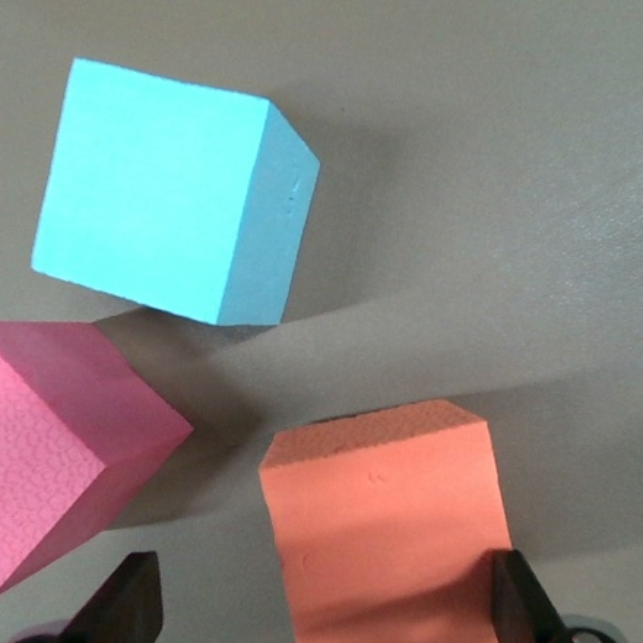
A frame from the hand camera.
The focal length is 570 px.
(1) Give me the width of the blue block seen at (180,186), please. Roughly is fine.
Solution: 8 cm.
